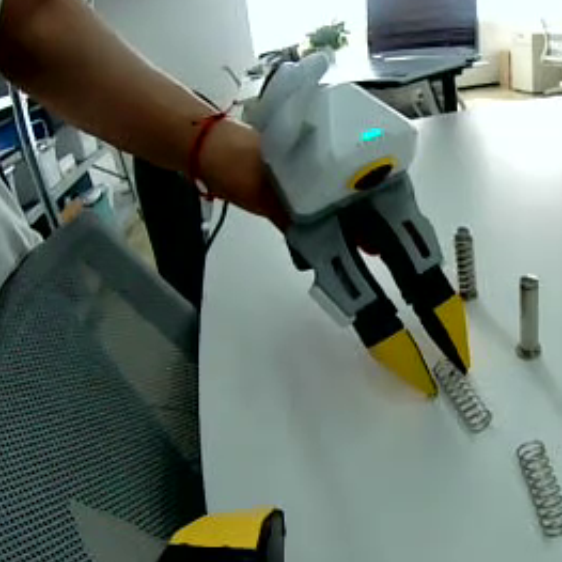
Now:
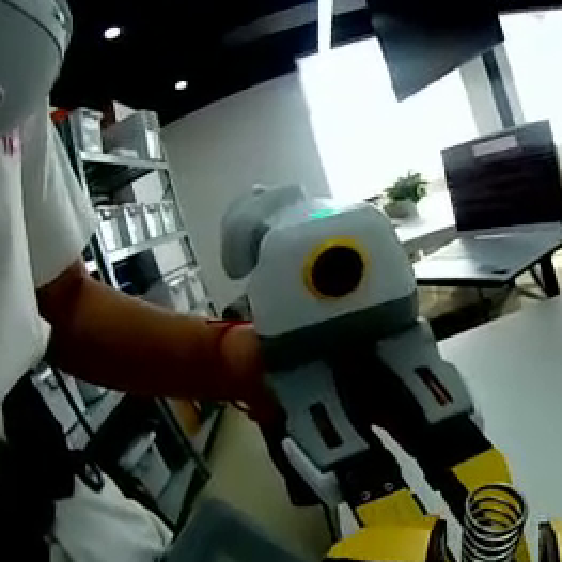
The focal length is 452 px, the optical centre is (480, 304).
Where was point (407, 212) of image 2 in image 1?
[324, 58]
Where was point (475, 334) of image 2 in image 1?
hidden
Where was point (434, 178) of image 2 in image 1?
[360, 31]
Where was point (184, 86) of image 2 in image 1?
out of view
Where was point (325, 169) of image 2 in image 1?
[251, 14]
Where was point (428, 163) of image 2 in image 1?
[356, 16]
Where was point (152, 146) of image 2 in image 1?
out of view
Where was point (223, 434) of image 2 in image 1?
hidden
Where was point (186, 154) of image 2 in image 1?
out of view
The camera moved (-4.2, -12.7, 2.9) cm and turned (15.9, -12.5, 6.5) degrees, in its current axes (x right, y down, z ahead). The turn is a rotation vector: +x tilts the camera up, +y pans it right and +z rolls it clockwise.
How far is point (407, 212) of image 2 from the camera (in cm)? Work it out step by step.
Match in image 1: (324, 58)
Lens distortion: too large to triangulate
Depth by eye ≈ 310.1 cm
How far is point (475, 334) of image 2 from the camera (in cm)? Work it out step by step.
Match in image 1: hidden, so can't triangulate
Depth by eye ≈ 84.0 cm
